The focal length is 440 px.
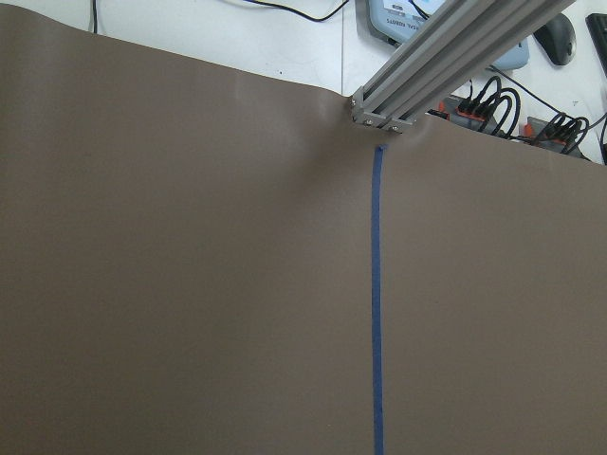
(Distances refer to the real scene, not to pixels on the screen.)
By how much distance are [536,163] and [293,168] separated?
0.340 metres

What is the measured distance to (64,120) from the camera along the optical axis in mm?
367

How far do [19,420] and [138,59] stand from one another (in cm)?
31.0

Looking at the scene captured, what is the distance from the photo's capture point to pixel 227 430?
361mm

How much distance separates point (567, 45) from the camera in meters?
0.793

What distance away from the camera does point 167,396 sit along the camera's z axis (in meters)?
0.350

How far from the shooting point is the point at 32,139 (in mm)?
355

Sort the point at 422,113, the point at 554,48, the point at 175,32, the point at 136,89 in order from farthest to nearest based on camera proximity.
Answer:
the point at 554,48, the point at 175,32, the point at 422,113, the point at 136,89

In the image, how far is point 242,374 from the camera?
0.375 m

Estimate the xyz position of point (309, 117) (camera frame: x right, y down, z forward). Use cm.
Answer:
(0.6, -11.7, 45.6)

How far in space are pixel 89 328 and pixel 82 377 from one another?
36 mm

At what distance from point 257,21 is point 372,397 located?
1.586 ft

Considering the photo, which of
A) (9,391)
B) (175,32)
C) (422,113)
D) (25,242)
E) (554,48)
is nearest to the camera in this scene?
(9,391)

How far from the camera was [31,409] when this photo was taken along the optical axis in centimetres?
31.5

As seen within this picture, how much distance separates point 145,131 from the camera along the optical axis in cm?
39.0

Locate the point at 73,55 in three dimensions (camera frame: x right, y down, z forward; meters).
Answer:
(-0.200, -0.152, 0.381)

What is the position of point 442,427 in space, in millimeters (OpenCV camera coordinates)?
(136, 195, 435)

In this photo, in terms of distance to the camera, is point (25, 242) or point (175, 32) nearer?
point (25, 242)

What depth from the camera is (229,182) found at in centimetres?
40.9

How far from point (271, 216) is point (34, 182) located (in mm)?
197

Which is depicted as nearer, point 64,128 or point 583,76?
point 64,128

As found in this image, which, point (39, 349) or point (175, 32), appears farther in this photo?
point (175, 32)

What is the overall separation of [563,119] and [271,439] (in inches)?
24.96
